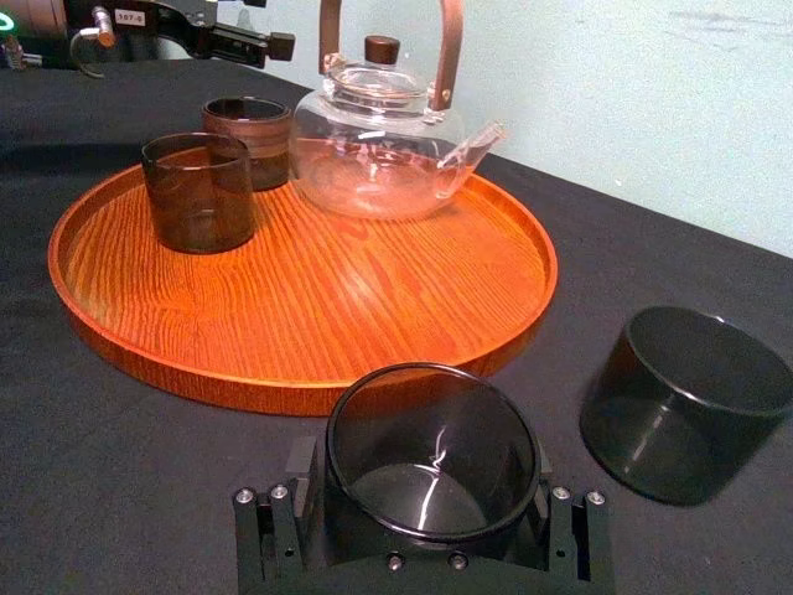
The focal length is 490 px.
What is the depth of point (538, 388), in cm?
25.5
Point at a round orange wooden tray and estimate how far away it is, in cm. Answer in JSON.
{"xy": [309, 285], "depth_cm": 30.5}
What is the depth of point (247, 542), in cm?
14.0
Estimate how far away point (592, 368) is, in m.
0.27
